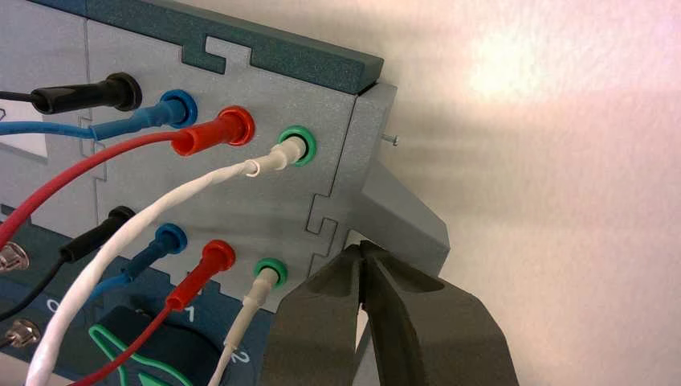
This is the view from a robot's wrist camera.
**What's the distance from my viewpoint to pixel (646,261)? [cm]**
18.9 centimetres

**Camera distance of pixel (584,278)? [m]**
0.200 metres

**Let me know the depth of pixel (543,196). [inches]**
7.4 inches

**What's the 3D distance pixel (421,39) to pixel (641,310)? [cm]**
20.3 centimetres

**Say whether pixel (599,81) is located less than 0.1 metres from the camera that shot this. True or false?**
false

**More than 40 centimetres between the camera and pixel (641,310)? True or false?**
false

